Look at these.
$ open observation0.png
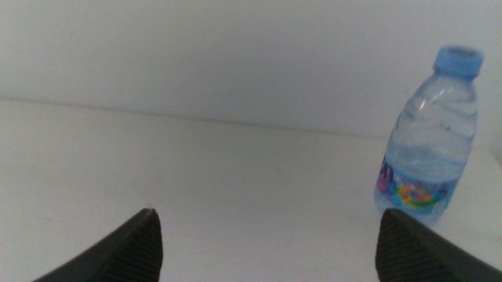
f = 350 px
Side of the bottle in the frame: right.
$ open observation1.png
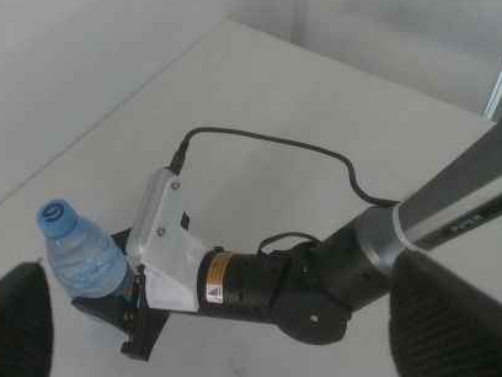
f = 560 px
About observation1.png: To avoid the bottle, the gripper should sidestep right.
